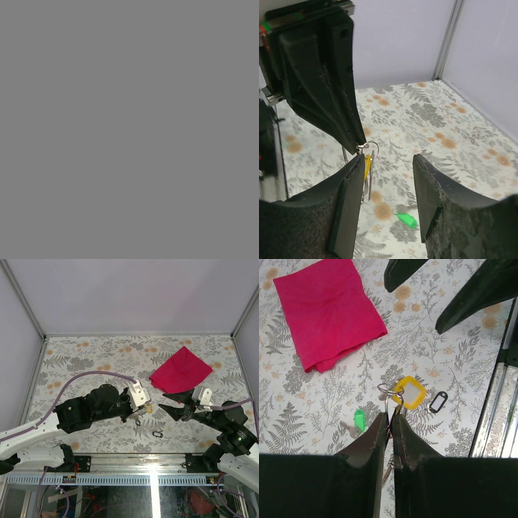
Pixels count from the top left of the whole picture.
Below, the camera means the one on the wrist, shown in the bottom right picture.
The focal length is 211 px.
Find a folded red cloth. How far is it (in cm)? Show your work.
Position in the image: (327, 310)
Opposite edges: (290, 329), (367, 296)
Apparent size = √((367 − 290)² + (329 − 296)²) = 84 px
True size ≈ 20.7 cm
Depth = focal length × true size / apparent size = 211 × 20.7 / 84 = 52.0 cm
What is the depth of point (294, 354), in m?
0.514
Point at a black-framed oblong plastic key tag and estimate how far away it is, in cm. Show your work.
Position in the image: (437, 403)
Opposite edges: (431, 411), (445, 392)
Apparent size = √((445 − 431)² + (411 − 392)²) = 24 px
True size ≈ 4.8 cm
Depth = focal length × true size / apparent size = 211 × 4.8 / 24 = 42.2 cm
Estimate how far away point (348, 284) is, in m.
0.516
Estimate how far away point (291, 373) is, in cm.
50.1
